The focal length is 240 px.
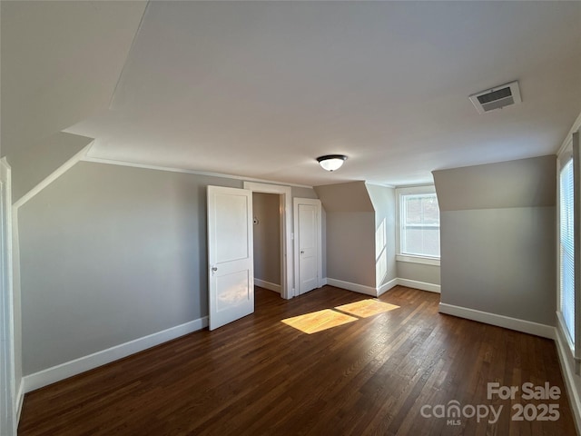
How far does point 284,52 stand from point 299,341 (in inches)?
123

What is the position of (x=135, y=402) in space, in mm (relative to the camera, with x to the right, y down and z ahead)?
(-1374, 1640, 2094)

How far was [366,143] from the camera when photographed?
7.04 feet

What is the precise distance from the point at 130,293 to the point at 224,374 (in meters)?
1.46

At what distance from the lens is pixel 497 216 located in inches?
134

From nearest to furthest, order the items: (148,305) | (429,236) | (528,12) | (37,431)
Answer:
(528,12) → (37,431) → (148,305) → (429,236)

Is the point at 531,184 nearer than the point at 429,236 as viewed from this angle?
Yes

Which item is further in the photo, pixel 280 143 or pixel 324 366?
pixel 324 366

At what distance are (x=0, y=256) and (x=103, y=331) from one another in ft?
5.16

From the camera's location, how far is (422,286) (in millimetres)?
5055

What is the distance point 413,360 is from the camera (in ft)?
8.70

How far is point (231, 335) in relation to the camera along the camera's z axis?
3236 millimetres

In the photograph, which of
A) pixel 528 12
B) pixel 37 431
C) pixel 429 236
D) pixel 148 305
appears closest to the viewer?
pixel 528 12

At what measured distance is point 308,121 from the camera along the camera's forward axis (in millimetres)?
1639

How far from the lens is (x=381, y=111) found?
4.94 feet

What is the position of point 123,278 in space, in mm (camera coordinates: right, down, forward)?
(-1948, 706, 2758)

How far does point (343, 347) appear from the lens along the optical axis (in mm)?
2914

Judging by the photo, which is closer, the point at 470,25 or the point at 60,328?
the point at 470,25

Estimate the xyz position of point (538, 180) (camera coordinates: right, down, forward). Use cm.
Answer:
(306, -46, 291)

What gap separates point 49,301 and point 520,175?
5.49m

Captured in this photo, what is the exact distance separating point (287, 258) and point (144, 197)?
2679mm

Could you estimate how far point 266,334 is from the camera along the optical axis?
10.7 ft

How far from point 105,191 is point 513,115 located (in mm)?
3764
